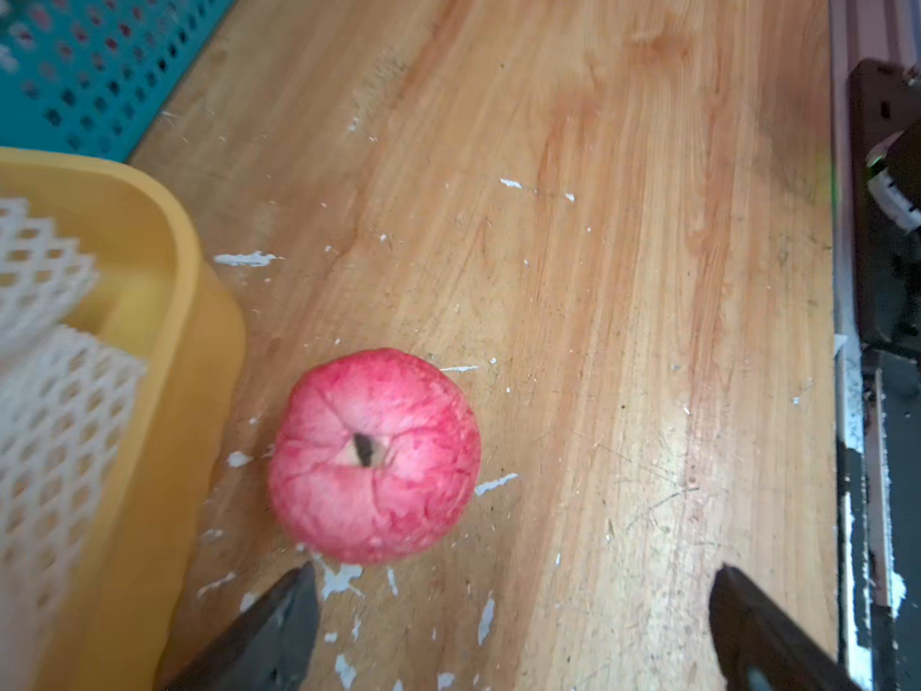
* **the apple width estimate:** 0.061 meters
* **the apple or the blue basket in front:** the apple
